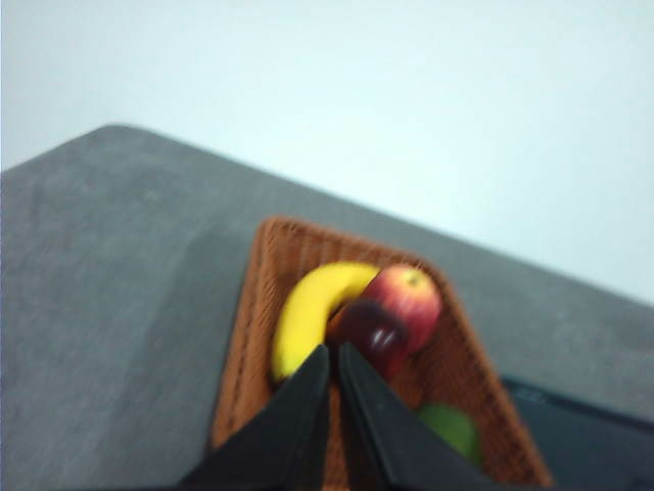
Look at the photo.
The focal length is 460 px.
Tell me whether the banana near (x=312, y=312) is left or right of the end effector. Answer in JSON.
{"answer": "left"}
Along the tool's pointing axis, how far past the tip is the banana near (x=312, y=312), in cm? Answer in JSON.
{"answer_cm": 21.5}
